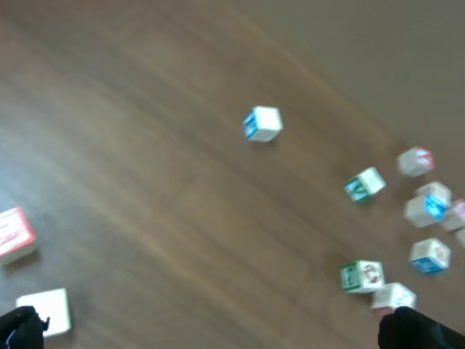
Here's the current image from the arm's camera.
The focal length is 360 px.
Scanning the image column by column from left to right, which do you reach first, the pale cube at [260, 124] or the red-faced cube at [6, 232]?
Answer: the red-faced cube
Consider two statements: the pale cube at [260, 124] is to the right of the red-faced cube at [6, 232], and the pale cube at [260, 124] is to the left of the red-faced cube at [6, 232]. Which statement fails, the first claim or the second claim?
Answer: the second claim
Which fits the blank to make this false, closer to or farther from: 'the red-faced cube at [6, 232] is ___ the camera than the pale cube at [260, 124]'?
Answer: farther from
